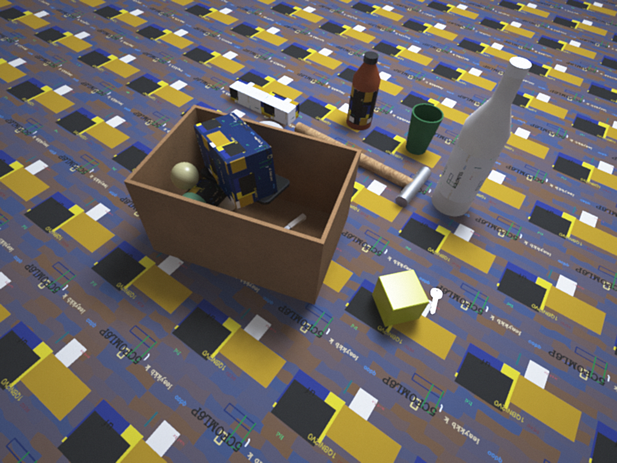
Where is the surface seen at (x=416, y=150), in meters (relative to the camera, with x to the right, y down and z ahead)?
(0.240, -0.180, 0.884)

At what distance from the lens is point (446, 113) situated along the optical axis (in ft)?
3.272

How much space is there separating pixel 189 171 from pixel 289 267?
21.3 centimetres

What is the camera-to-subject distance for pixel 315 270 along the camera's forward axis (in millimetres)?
571

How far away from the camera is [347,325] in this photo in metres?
0.632

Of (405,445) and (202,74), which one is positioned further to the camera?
(202,74)

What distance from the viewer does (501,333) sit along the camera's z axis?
0.638m

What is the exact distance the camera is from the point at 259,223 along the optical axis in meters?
0.531

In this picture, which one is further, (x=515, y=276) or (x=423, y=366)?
(x=515, y=276)

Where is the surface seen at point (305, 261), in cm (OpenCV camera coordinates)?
(-0.5, 4.3, 56.3)

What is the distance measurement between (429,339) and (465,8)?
49.88 inches

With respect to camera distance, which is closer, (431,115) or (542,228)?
(542,228)

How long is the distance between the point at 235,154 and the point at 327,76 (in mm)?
624

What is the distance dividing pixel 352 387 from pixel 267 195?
0.311 meters

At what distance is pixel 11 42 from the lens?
108.6 cm

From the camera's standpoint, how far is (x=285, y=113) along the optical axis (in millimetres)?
905

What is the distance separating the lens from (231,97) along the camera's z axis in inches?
38.27
